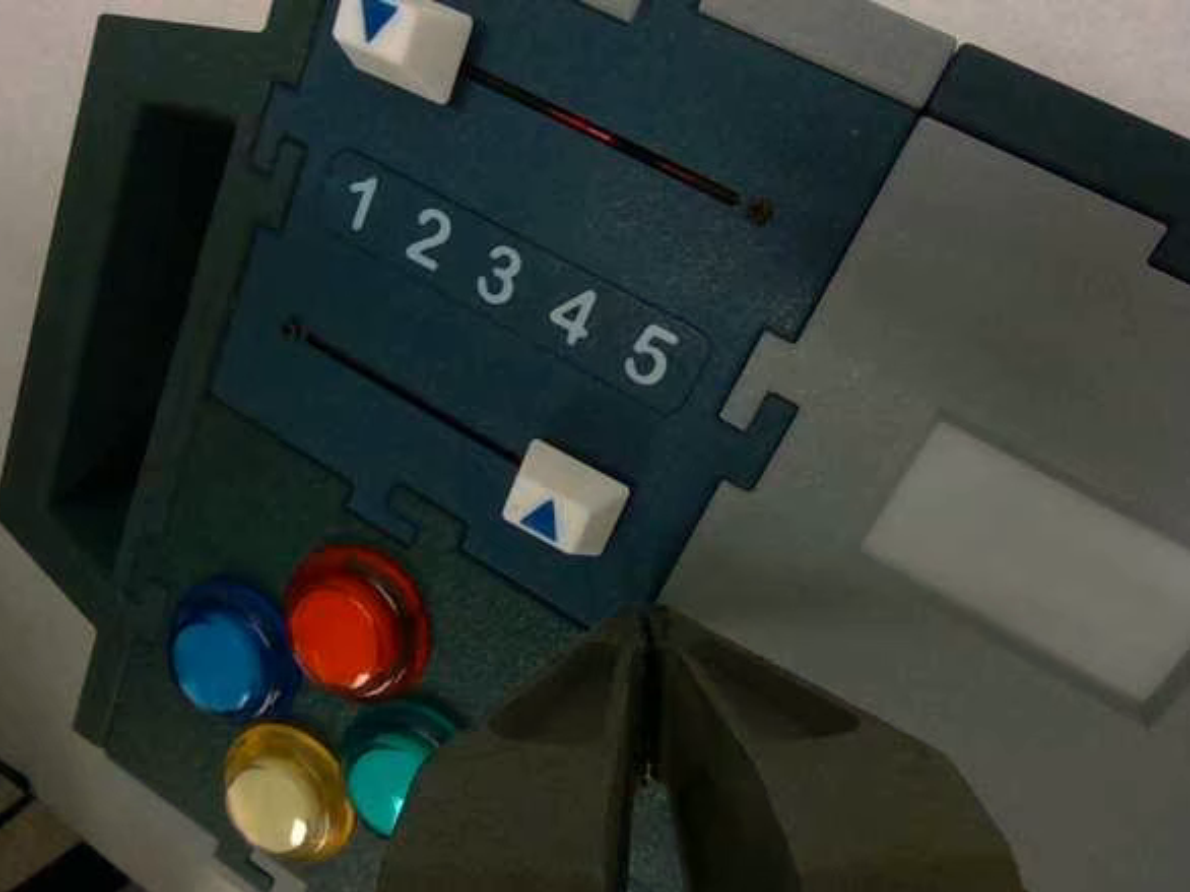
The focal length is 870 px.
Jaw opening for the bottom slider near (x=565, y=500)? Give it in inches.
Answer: Somewhere near 0.8 in.
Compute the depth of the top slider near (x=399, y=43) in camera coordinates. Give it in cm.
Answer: The camera is 13.0 cm from the top slider near (x=399, y=43).
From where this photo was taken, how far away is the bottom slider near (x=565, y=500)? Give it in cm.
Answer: 13.9 cm.
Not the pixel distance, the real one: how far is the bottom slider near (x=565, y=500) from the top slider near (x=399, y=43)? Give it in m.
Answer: I'd say 0.074 m.
